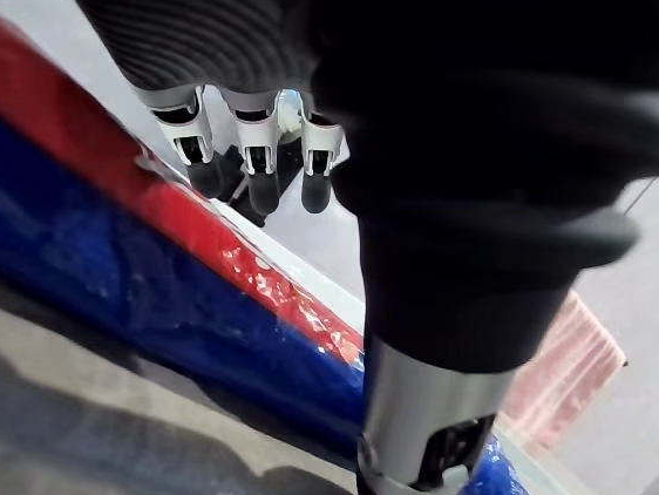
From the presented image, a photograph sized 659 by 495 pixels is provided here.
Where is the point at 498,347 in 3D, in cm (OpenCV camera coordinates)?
(3.1, 1.9, 6.5)

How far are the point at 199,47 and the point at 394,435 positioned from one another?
0.09m

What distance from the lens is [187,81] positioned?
8.5cm

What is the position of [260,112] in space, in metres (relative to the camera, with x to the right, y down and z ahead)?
(-0.028, -0.056, 0.150)

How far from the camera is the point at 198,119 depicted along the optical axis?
0.15 metres

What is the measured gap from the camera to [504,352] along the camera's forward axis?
6.6cm

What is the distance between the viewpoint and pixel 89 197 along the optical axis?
8.4cm

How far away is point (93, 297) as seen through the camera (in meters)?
0.09

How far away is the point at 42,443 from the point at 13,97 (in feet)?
0.22

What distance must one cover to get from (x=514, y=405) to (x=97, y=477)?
31.69 inches

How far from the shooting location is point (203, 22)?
2.52 inches

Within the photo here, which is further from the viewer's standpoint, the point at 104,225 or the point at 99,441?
the point at 104,225

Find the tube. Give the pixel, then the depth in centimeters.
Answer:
(126, 269), 8.8 centimeters

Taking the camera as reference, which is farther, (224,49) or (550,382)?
(550,382)

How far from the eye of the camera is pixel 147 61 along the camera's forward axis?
8.1 cm

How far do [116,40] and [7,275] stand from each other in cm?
5.9

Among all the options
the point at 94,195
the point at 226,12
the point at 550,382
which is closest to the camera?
the point at 226,12

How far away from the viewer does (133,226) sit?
0.09 meters
